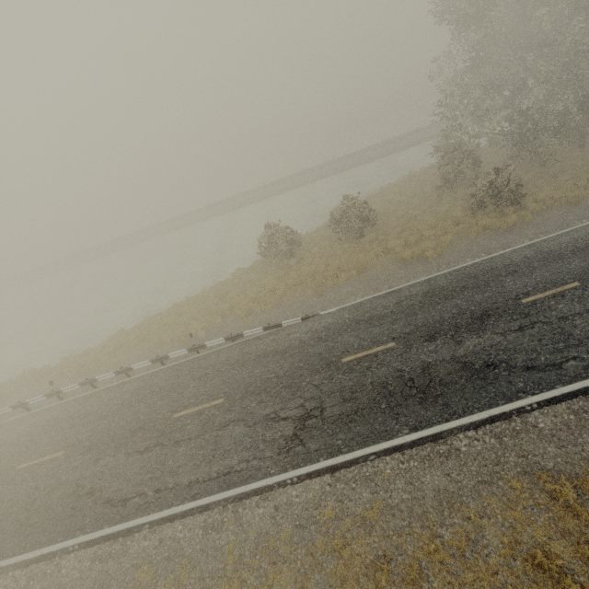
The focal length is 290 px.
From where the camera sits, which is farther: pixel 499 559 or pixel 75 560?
pixel 75 560

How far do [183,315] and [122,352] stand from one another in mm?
4170

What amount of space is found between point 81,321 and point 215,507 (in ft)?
78.4

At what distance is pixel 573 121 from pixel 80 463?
31.0 metres

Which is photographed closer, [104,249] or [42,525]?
[42,525]

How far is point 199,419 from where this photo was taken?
11828 mm

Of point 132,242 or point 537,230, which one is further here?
point 132,242

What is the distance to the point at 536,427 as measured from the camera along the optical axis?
822cm

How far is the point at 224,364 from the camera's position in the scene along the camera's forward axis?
1409 centimetres

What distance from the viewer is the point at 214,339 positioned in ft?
54.1

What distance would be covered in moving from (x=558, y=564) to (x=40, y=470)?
1728cm

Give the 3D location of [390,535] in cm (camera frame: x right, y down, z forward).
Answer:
(239, 599, 733)

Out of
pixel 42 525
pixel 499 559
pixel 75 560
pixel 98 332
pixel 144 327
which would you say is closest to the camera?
pixel 499 559

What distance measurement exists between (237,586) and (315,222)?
80.0 ft

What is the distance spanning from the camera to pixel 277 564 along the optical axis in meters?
7.52

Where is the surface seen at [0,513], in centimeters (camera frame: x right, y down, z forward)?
(-1114, 831, 1116)

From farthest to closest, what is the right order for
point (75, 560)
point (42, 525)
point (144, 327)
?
point (144, 327)
point (42, 525)
point (75, 560)

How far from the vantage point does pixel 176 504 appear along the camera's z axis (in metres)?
9.44

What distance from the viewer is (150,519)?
367 inches

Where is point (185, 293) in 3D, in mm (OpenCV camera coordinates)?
(-8720, -110, 23547)
